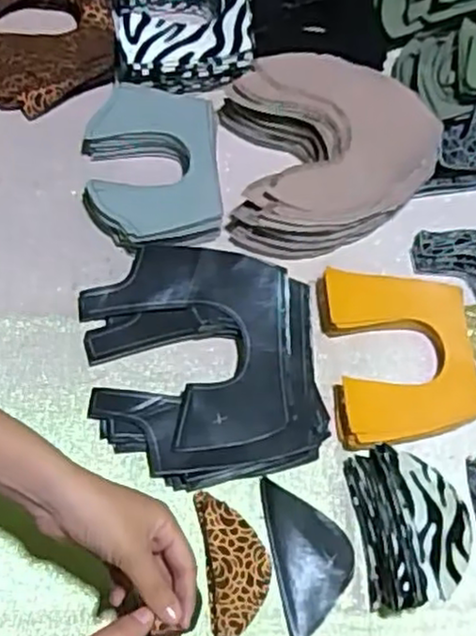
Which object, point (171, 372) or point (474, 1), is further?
point (474, 1)

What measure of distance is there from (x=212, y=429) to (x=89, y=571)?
149mm

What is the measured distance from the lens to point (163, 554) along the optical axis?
431 millimetres

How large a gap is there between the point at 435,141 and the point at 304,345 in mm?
225

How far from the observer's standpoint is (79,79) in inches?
26.79

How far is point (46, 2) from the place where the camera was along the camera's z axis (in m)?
0.725

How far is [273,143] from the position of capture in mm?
707

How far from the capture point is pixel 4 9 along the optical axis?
0.718 meters

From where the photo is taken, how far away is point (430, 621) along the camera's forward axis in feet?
1.853

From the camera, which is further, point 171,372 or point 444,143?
point 444,143

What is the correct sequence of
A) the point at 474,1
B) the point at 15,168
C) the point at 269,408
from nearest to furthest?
1. the point at 269,408
2. the point at 15,168
3. the point at 474,1

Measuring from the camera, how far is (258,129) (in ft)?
2.297

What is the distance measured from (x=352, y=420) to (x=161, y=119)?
320mm

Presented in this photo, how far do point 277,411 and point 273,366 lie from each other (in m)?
0.040

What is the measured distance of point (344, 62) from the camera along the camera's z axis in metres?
0.710

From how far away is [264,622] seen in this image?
0.533 m

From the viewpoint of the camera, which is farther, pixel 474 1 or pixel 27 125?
pixel 474 1

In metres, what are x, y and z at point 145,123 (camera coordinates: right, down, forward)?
(-0.088, -0.173, 0.657)

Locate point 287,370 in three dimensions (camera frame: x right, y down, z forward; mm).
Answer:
(39, 47, 597)

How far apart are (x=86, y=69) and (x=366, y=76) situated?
0.856 ft

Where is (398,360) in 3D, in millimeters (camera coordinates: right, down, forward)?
(141, 42, 663)

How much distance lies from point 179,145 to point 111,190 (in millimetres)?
83

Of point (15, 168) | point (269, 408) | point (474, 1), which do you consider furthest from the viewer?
point (474, 1)
